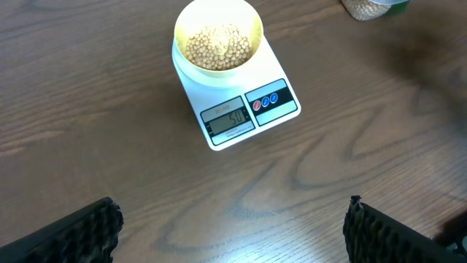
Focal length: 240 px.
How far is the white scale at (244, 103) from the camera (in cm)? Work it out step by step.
Physical span ≈ 15.0 cm
Edge pixels: (189, 100), (277, 60)
Span in pixels = √((277 - 189)² + (100 - 60)²) = 97 px
Depth = focal length · physical span / span in pixels = 240 · 15.0 / 97 = 37.1 cm
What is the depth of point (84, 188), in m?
0.342
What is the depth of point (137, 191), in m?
0.343
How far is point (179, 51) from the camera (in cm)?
30.8
